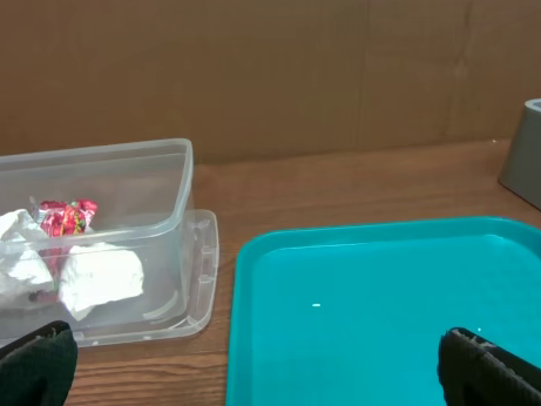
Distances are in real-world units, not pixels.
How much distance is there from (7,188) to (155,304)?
0.796 feet

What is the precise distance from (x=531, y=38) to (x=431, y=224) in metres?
0.36

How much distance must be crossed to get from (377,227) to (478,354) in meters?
0.33

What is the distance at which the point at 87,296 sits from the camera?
313 mm

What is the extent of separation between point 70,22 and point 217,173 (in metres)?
0.28

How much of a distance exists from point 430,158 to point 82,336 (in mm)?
507

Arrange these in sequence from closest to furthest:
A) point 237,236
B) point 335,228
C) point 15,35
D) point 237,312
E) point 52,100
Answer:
point 237,312 → point 335,228 → point 237,236 → point 15,35 → point 52,100

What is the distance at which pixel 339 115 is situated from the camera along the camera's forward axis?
59.2 centimetres

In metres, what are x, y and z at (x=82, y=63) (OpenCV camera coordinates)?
(-0.264, -0.195, 0.526)

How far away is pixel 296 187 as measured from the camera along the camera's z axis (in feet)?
1.72

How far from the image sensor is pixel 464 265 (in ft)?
1.18

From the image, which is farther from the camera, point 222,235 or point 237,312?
point 222,235

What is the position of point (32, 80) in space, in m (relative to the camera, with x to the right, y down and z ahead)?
(-0.341, -0.175, 0.533)

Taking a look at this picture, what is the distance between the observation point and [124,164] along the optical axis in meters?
0.42

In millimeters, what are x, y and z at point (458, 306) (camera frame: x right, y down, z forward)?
(155, 86, 317)

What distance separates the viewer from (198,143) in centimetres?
60.1

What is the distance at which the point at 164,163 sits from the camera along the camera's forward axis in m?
0.42

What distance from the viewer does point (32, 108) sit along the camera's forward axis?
55.4 cm

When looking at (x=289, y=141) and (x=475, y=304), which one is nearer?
(x=475, y=304)

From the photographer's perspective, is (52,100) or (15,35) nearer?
(15,35)

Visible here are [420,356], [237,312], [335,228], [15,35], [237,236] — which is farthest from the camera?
[15,35]

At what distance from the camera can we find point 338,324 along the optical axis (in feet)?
1.01

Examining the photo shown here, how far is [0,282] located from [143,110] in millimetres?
352
